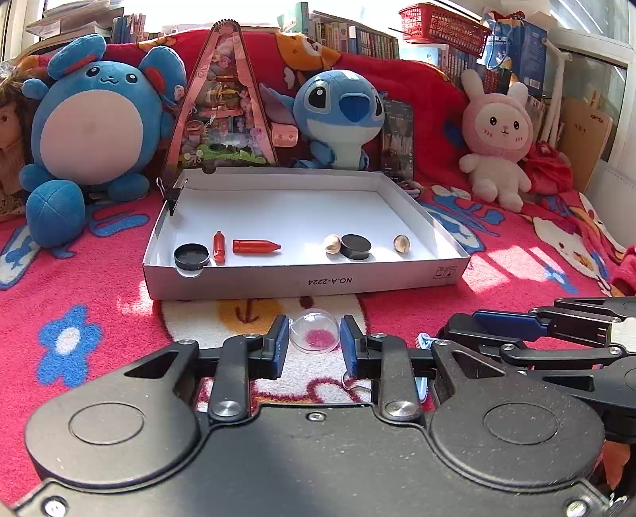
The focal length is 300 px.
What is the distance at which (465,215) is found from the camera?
0.460 m

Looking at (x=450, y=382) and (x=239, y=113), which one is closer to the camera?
(x=450, y=382)

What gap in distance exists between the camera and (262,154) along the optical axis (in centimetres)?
41.0

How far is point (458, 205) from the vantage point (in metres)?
0.485

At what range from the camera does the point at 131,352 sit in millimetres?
172

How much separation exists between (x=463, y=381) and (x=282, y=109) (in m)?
0.455

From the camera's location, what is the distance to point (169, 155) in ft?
1.210

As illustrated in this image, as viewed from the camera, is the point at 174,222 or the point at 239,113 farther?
the point at 239,113

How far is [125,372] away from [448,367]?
0.096 metres

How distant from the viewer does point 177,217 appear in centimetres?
31.4

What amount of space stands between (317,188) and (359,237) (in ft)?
0.475

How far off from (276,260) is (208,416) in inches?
8.96

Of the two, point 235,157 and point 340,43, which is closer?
point 235,157

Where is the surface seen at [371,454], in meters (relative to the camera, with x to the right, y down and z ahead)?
(0.011, 0.039, 0.046)

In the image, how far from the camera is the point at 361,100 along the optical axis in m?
0.388

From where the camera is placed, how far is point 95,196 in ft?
1.083

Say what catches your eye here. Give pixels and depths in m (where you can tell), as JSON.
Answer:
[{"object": "pink rabbit", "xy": [497, 139], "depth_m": 0.498}, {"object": "clear plastic half-dome", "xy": [315, 332]}, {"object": "triangular diorama", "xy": [225, 115], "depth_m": 0.374}, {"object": "black disc", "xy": [356, 247], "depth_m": 0.306}, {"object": "white cardboard box", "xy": [306, 280], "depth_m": 0.236}, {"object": "black cap", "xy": [192, 255], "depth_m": 0.261}]

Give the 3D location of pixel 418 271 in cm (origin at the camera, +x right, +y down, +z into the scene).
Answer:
(9.6, 2.0, 26.4)
